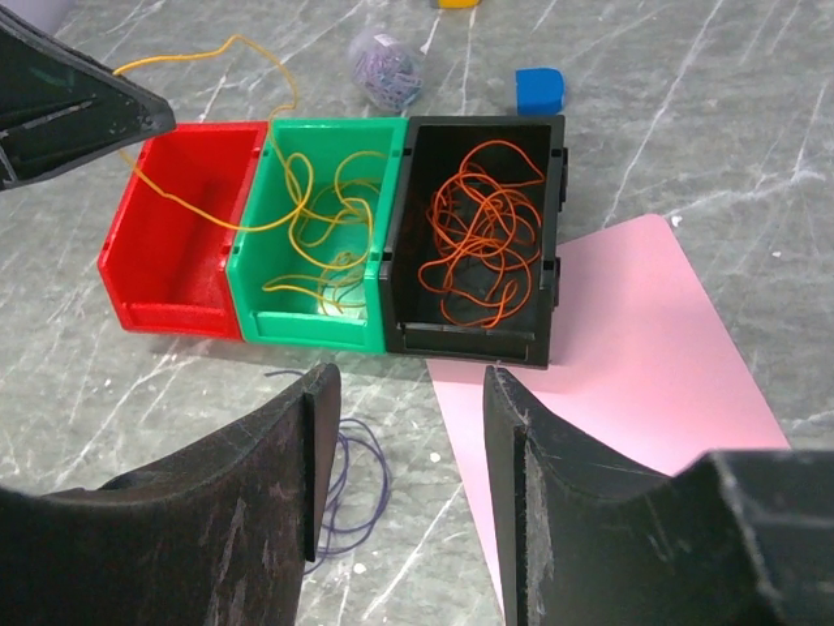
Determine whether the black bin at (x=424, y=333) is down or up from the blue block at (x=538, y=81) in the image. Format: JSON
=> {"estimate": "down"}
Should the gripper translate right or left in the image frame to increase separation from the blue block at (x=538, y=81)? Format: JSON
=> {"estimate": "left"}
